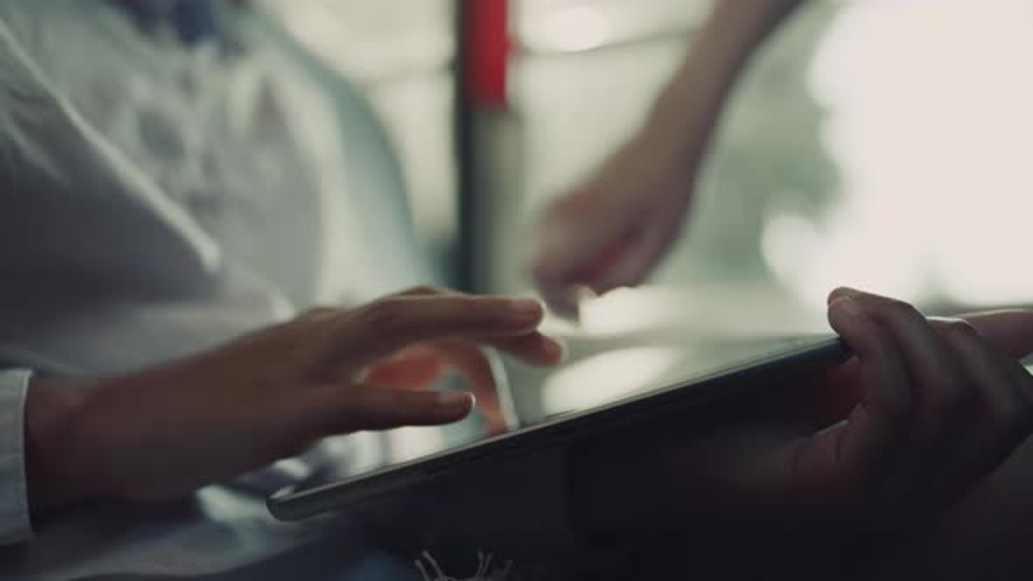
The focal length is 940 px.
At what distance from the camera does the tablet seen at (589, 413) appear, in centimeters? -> 34.8 cm or so.
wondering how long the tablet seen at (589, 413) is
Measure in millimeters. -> About 220 mm, I think.
